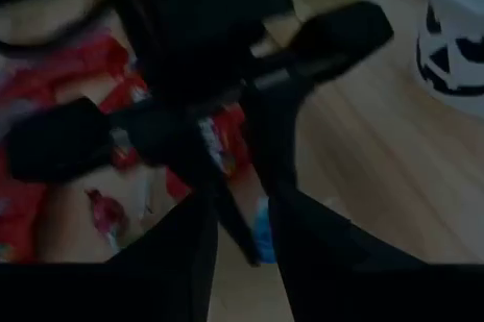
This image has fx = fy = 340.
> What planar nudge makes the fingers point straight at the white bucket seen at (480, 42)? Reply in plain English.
6.5 in to the right and 1.4 in up, then it's aligned.
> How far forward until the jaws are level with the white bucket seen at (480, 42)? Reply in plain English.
5.3 in.
